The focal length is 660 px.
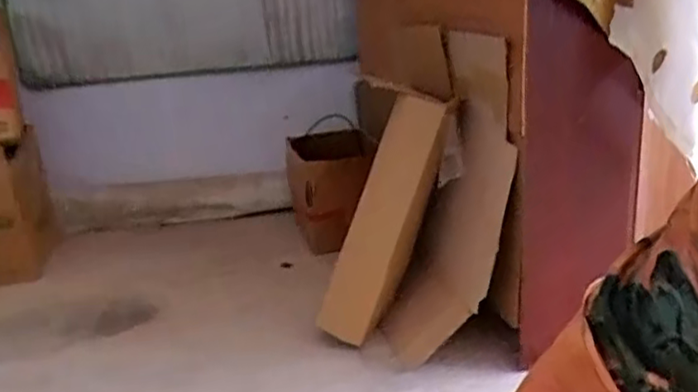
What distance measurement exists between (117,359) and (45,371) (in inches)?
6.95

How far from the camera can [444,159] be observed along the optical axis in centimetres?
137.3

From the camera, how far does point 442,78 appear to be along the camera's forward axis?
1.498 m

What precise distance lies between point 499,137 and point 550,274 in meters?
0.338

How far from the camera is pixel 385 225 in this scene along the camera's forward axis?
1.576 meters

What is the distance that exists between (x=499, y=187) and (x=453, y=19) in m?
0.345

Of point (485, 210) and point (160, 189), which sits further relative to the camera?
point (160, 189)

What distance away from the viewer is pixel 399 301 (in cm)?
142.9

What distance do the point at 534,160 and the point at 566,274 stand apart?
304 millimetres

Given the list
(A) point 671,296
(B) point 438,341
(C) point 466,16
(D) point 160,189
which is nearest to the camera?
(A) point 671,296

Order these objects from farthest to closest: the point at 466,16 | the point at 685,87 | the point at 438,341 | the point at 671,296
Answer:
the point at 438,341
the point at 466,16
the point at 685,87
the point at 671,296

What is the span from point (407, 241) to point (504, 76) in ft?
1.297

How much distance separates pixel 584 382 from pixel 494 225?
100.1 cm

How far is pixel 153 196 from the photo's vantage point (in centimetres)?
236.8

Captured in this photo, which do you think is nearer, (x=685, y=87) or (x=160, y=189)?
(x=685, y=87)

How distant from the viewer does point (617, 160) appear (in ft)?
4.706

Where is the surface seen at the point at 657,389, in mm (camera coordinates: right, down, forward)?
(141, 89, 301)

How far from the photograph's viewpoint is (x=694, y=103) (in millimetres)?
1129

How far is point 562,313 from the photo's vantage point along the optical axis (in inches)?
57.28

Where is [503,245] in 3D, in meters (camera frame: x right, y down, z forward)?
(0.319, 0.102, 1.355)

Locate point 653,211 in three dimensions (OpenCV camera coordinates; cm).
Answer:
(69.0, 3.5, 148.6)

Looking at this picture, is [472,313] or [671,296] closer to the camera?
[671,296]

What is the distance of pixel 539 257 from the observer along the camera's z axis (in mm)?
1414
